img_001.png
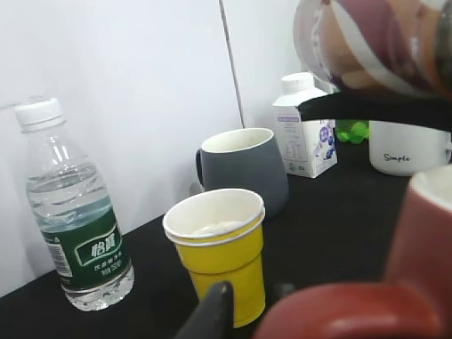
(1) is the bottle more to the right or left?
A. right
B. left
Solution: B
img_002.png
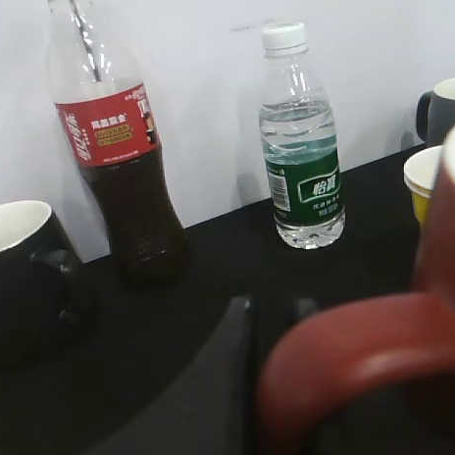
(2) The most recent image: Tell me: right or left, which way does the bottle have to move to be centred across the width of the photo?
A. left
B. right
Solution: A
